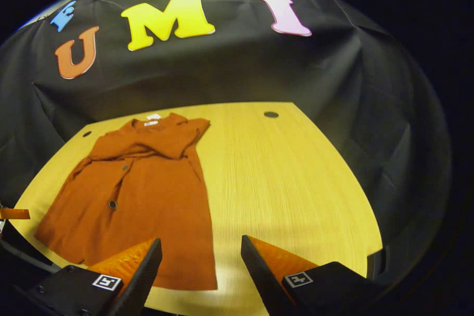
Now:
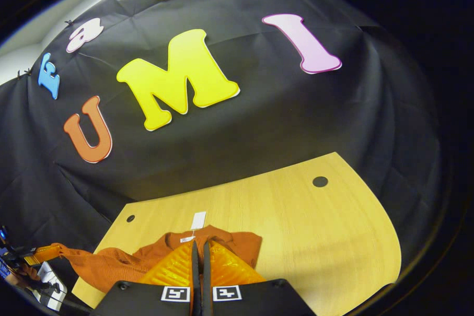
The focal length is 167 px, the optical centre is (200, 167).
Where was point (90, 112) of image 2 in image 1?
[85, 37]
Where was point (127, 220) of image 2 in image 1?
[83, 136]
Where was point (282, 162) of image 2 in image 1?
[238, 95]
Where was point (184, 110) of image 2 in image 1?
[165, 38]
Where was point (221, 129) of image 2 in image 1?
[190, 56]
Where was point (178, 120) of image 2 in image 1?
[157, 44]
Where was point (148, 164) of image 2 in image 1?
[119, 81]
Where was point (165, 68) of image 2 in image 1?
[162, 10]
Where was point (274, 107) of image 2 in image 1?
[240, 48]
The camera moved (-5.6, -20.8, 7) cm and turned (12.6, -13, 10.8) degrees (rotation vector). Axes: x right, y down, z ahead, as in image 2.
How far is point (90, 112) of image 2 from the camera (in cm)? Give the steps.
Match in image 1: (85, 37)
Lens distortion: too large to triangulate
Estimated depth ≈ 56.7 cm
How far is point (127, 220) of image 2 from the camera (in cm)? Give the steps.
Match in image 1: (83, 136)
Lens distortion: too large to triangulate
Estimated depth ≈ 72.6 cm
